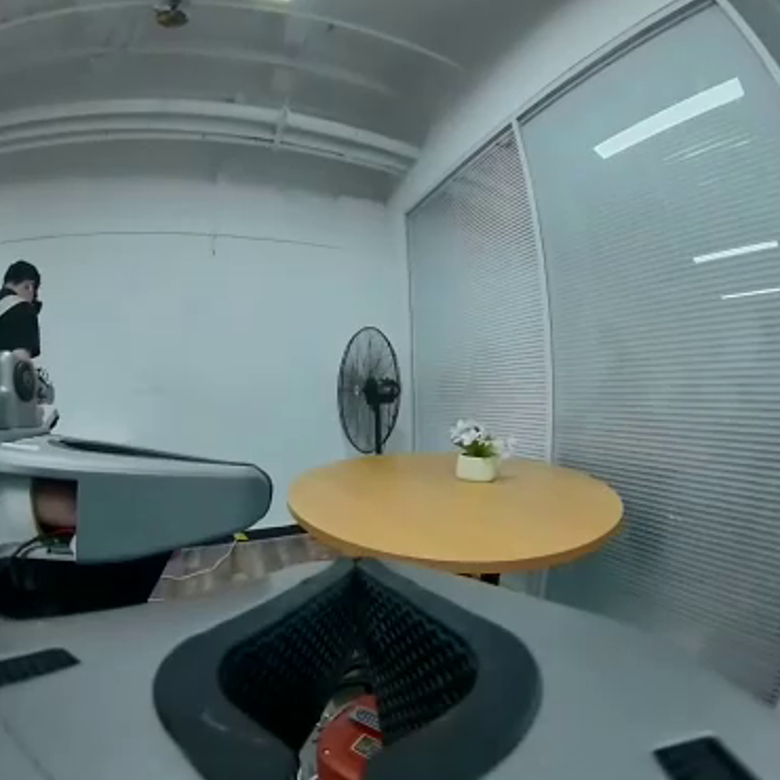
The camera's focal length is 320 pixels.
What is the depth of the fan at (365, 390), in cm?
207.2
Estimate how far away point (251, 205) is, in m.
2.022
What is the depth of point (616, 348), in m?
0.953
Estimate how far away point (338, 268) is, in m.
2.265
